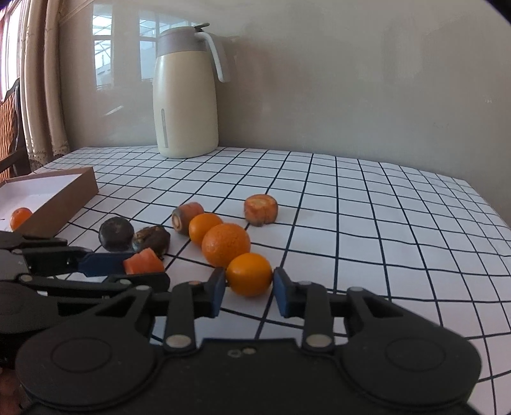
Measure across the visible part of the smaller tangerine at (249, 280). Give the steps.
Real size ≈ 2.8 cm
Edge pixels: (249, 252), (249, 296)
Size in pixels = 296 − 252 = 44 px
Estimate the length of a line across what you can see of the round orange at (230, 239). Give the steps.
Real size ≈ 3.8 cm
Edge pixels: (204, 257), (245, 230)
Size in pixels = √((245 − 204)² + (257 − 230)²) = 49 px
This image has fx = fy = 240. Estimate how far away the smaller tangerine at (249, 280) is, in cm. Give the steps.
Depth = focal length × real size ÷ size in pixels = 240 × 2.8 ÷ 44 = 15.3 cm
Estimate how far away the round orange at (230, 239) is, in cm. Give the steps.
Depth = focal length × real size ÷ size in pixels = 240 × 3.8 ÷ 49 = 18.6 cm
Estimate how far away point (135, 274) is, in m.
0.145
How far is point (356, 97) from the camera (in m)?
0.390
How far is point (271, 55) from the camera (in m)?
0.399
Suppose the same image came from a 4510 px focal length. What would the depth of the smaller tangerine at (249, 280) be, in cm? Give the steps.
Depth = focal length × real size ÷ size in pixels = 4510 × 2.8 ÷ 44 = 287.0 cm
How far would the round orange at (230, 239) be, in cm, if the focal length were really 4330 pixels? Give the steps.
Depth = focal length × real size ÷ size in pixels = 4330 × 3.8 ÷ 49 = 335.8 cm
